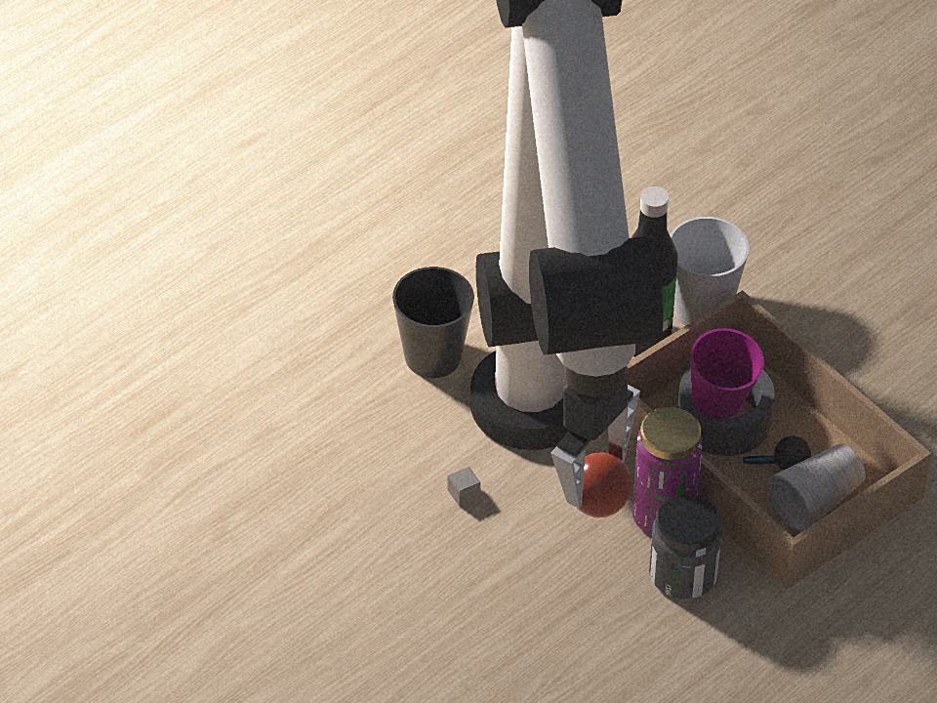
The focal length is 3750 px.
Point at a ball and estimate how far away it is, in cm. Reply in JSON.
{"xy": [791, 451], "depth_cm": 404.0}
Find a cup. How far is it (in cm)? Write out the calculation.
Position in the image: (707, 265)
Edge pixels: (707, 217), (713, 307)
Size in pixels = √((713 − 707)² + (307 − 217)²) = 90 px
Real size ≈ 10.3 cm
Depth = focal length × real size ÷ size in pixels = 3750 × 10.3 ÷ 90 = 429.2 cm
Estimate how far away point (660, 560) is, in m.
3.928
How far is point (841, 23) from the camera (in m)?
4.542
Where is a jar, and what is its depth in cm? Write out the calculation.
Position in the image: (685, 547)
Edge pixels: (681, 598), (690, 495)
Size in pixels = √((690 − 681)² + (598 − 495)²) = 103 px
Real size ≈ 11.2 cm
Depth = focal length × real size ÷ size in pixels = 3750 × 11.2 ÷ 103 = 407.8 cm
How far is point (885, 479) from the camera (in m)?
3.976
